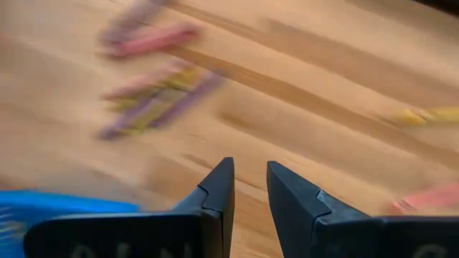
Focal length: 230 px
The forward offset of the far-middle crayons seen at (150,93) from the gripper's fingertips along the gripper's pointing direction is 5.0 in.
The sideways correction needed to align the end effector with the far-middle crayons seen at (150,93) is 3.6 in to the left.
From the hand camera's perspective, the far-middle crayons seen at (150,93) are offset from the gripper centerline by 0.4 in up.
